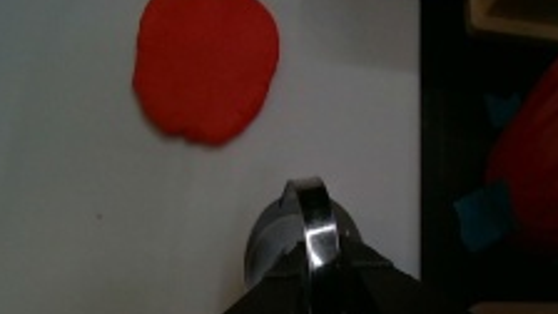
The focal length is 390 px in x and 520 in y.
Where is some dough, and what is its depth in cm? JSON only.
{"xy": [205, 56], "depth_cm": 22.3}
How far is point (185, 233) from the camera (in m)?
0.21
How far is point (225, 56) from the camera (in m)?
0.22
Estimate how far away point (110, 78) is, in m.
0.23
